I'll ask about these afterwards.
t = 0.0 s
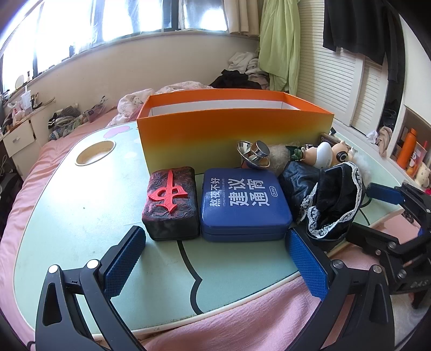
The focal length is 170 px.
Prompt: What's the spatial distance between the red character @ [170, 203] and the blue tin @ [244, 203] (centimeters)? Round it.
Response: About 5 cm, straight-line.

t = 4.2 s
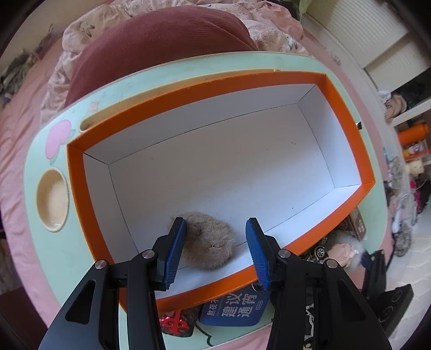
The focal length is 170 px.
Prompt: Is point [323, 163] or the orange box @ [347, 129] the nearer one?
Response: Going with the orange box @ [347, 129].

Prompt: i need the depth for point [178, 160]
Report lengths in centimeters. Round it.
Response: Roughly 15 cm from the viewpoint.

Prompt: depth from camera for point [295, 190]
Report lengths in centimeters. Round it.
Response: It's 16 cm away.

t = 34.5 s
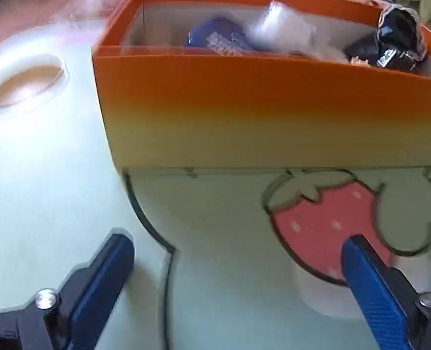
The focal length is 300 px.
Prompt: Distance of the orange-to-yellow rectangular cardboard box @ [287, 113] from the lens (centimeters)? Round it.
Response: The depth is 12 cm.

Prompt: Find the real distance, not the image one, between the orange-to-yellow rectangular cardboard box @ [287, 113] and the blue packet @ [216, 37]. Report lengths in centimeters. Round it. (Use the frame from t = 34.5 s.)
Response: I'd say 7 cm.

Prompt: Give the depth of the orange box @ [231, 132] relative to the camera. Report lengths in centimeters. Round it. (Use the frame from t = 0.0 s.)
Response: The depth is 15 cm.

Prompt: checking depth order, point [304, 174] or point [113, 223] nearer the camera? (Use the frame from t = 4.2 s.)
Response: Closer: point [113, 223]

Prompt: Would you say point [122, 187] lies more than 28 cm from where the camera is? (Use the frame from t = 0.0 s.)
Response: no

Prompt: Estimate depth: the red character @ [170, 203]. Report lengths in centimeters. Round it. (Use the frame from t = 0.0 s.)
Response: Depth: 11 cm.

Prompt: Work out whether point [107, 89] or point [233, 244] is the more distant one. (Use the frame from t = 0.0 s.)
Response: Point [107, 89] is further.

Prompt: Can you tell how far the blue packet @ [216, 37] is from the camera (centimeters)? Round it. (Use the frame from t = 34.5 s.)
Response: 16 cm, roughly.

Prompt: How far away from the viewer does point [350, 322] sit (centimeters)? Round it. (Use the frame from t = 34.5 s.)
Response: Looks like 10 cm.

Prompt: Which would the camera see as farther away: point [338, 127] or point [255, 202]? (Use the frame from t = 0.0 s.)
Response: I'd go with point [338, 127].

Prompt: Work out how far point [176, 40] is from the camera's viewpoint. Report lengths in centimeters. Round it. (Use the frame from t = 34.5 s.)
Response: Estimated at 20 cm.

